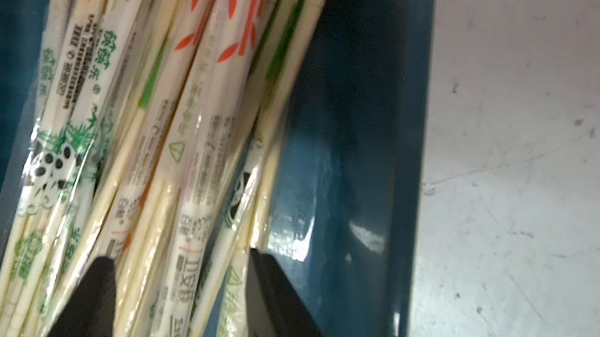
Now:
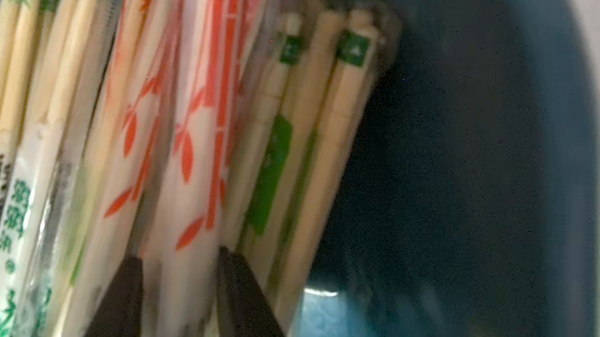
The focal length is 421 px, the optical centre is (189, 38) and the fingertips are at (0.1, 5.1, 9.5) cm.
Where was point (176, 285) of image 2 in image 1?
[215, 86]
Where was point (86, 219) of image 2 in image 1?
[153, 60]
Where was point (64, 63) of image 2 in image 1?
out of view
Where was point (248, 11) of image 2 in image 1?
out of view
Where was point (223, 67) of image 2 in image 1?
out of view
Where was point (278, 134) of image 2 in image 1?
[285, 3]
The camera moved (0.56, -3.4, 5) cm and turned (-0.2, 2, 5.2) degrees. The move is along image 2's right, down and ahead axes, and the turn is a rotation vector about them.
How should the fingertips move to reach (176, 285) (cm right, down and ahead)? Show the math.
In image 1: (215, 86)
Lens distortion: small
Corrected for the turn = (215, 86) rotated by (0.2, -2, -5.2) degrees = (204, 83)
Parallax in y = 83 − 285 = -202 px
Pixels from centre = 83 − 38 = 45 px
Depth = (focal length × move down − pixels from centre × move ahead) / parallax = (421 × (-3.4) − 45 × 5) / (-202) = (-1431.4 − 225) / (-202) = -1656.4 / (-202) = 8.2 cm
Right of the camera ≈ -0.2 cm
Down from the camera ≈ 4.5 cm
Offset = (right, down, depth) − fingertips = (-0.2, 4.5, 8.2) − (0.1, 5.1, 9.5) = (-0.3, -0.6, -1.3) cm
Between the fingers? maybe
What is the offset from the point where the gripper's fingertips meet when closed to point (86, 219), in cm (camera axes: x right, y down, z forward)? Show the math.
In image 1: (153, 60)
Lens distortion: small
Corrected for the turn = (153, 60) rotated by (0.2, -2, -5.2) degrees = (140, 62)
Parallax in y = 62 − 219 = -157 px
Pixels from centre = 62 − 38 = 24 px
Depth = (focal length × move down − pixels from centre × move ahead) / parallax = (421 × (-3.4) − 24 × 5) / (-157) = (-1431.4 − 120) / (-157) = -1551.4 / (-157) = 9.9 cm
Right of the camera ≈ -2.4 cm
Down from the camera ≈ 3.9 cm
Offset = (right, down, depth) − fingertips = (-2.4, 3.9, 9.9) − (0.1, 5.1, 9.5) = (-2.5, -1.2, 0.4) cm
Between the fingers? maybe
